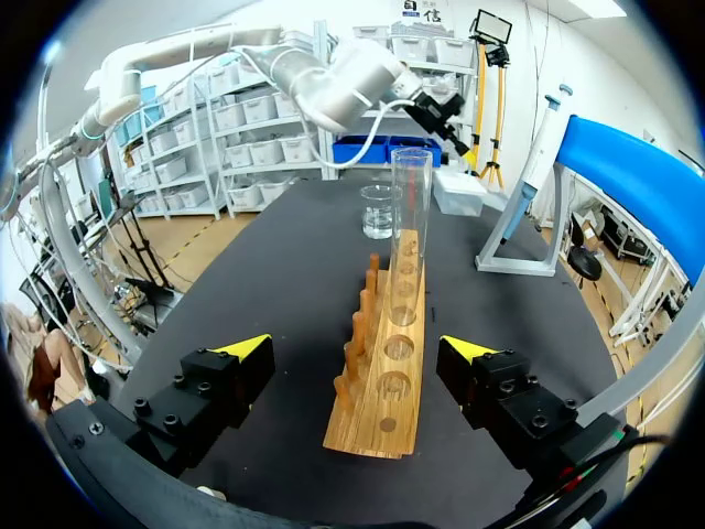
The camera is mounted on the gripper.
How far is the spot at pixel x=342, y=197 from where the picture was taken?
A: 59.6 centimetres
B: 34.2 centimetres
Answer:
A: 59.6 centimetres
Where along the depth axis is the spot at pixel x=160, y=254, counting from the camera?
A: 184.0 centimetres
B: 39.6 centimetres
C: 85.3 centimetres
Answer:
A: 184.0 centimetres
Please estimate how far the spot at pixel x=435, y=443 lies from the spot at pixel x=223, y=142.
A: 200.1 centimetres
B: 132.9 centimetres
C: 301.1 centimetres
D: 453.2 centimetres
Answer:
C: 301.1 centimetres
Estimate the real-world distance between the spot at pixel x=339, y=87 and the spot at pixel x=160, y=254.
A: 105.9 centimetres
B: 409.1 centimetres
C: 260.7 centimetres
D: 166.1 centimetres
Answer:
C: 260.7 centimetres
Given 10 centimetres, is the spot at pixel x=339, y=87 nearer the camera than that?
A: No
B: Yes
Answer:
A: No
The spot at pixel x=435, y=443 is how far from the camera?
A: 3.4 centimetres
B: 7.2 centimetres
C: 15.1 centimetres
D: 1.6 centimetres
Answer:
C: 15.1 centimetres
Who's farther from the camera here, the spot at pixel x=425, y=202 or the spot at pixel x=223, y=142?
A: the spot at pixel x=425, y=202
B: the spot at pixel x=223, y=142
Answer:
B: the spot at pixel x=223, y=142
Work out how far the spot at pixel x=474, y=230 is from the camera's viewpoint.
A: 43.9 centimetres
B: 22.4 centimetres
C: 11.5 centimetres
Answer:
A: 43.9 centimetres
